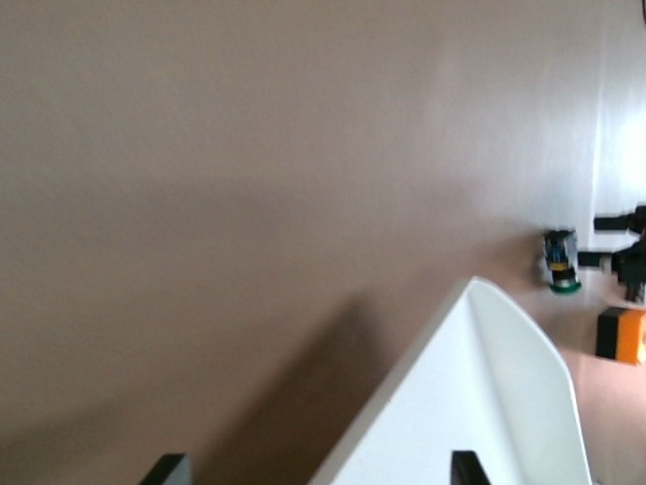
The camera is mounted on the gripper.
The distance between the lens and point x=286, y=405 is 0.32 meters.
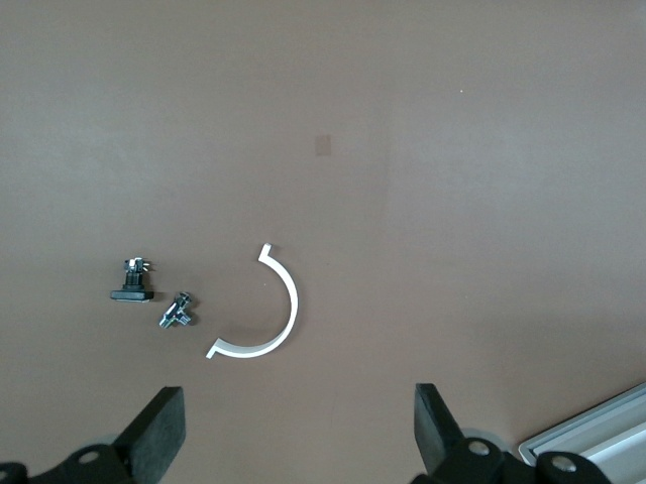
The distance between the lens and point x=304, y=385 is 0.61 meters.
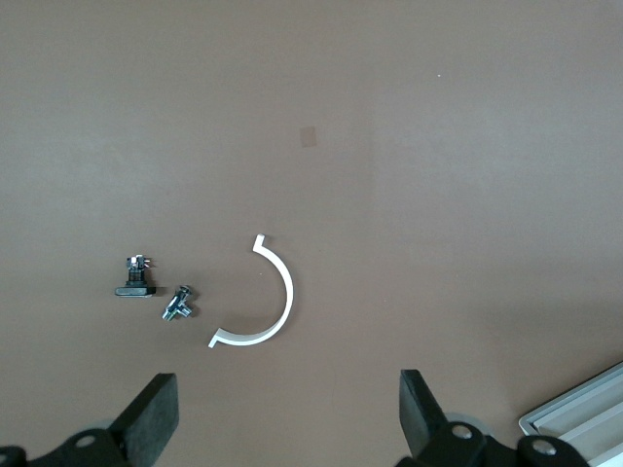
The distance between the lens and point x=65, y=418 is 0.62 meters.
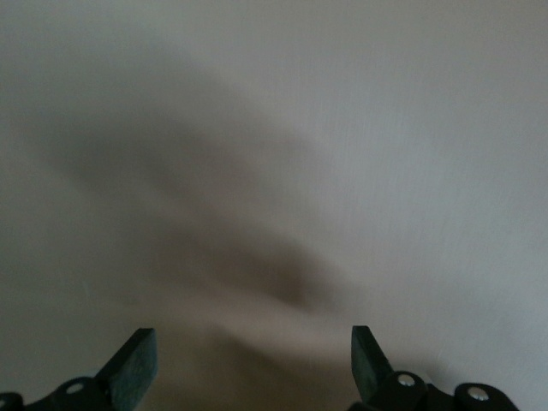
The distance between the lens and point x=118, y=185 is 0.17 meters.
